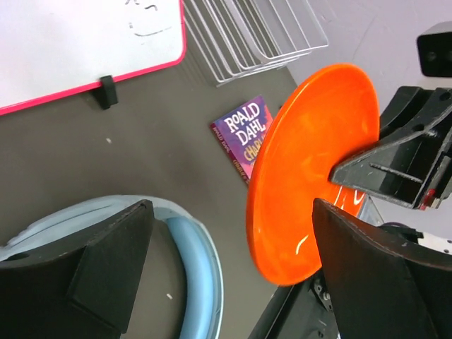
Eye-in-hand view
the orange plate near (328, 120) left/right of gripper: Right
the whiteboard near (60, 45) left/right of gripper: Left
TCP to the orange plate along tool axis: 6.7 cm
